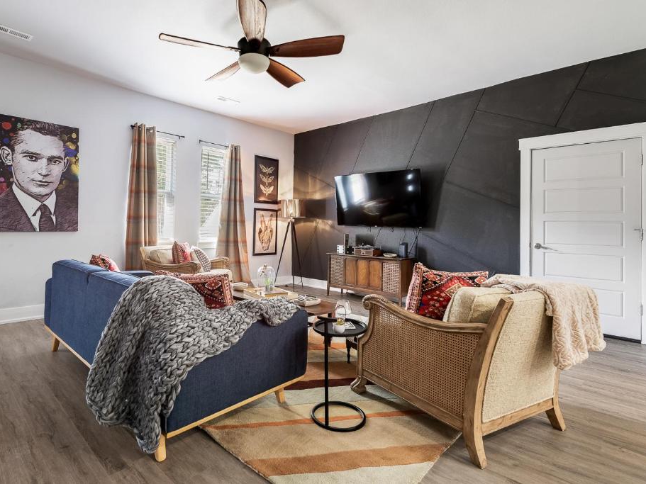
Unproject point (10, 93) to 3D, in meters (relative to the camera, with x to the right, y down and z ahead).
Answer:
(-3.32, -1.57, 3.74)

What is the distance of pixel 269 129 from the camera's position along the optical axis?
6.39 metres

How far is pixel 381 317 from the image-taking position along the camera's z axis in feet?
7.05

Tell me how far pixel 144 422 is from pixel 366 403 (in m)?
1.24

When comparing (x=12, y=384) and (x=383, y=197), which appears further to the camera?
(x=383, y=197)

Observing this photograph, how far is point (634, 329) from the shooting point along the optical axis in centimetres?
357

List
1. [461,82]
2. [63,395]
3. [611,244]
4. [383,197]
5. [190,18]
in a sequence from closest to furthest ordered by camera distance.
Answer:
[63,395] < [190,18] < [611,244] < [461,82] < [383,197]

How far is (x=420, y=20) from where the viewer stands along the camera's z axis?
10.1 ft

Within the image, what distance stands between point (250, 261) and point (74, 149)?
116 inches

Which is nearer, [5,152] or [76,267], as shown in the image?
[76,267]

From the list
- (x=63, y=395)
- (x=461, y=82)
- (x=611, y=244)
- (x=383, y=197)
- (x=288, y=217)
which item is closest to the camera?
(x=63, y=395)

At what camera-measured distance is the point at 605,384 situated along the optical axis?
2.60 meters

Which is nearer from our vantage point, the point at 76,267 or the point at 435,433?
the point at 435,433

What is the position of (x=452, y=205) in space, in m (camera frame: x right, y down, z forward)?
(1.70, -0.49, 4.78)

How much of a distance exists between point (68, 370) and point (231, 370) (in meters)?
1.63

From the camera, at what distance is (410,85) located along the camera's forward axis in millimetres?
4433

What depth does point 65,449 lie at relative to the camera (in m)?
1.68

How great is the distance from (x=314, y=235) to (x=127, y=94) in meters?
3.51

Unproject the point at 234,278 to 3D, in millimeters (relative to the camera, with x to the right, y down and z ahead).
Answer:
(-1414, 586, 5687)

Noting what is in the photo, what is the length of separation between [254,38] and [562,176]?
345 centimetres

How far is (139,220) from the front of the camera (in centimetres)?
461

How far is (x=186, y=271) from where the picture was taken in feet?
14.3

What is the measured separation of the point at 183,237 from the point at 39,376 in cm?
294
